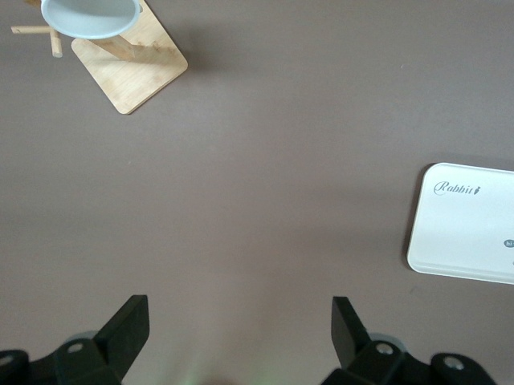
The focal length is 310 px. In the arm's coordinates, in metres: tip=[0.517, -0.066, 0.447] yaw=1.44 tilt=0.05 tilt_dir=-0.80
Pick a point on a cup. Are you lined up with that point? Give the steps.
Cup: at (84, 19)
Spot straight below the gripper: (261, 198)
Gap right in the image ≈ -0.181 m
Gap up in the image ≈ 0.232 m
Image right, in the arm's axes = (cos(yaw), sin(yaw)) = (cos(1.44), sin(1.44)) = (0.130, 0.991)
Image up, in the arm's axes = (-sin(yaw), cos(yaw)) = (-0.991, 0.130)
Move = gap right × image right + gap up × image up = -0.181 × (0.130, 0.991) + 0.232 × (-0.991, 0.130) = (-0.253, -0.149) m
New position = tip + move = (0.517, -0.066) + (-0.253, -0.149) = (0.264, -0.215) m
Distance to move = √((-0.253)² + (-0.149)²) = 0.294 m
Lined up (within 0.02 m)? 0.294 ≥ 0.02, so no
